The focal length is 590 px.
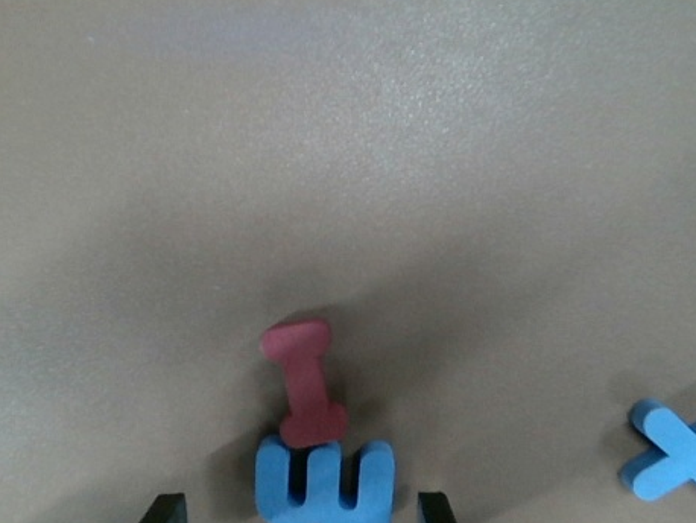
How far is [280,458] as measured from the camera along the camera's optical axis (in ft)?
0.495

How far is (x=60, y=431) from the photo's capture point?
0.517 feet

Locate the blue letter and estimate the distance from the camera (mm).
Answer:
(324, 487), 151 mm

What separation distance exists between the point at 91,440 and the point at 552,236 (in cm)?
13.4

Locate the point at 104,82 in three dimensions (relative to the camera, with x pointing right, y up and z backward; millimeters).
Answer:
(-61, 44, -148)

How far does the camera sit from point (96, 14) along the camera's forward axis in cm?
14.6

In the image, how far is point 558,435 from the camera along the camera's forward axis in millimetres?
155

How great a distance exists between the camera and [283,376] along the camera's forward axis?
15.5cm

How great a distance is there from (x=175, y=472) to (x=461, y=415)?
80 millimetres

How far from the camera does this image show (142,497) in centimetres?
15.9

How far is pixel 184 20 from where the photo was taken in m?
0.146

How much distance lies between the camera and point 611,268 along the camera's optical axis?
0.150 meters

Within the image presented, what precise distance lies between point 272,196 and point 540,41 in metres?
0.075

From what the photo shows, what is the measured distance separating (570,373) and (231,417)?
0.299ft

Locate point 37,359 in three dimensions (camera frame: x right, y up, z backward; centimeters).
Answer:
(-8.4, -2.6, -15.5)
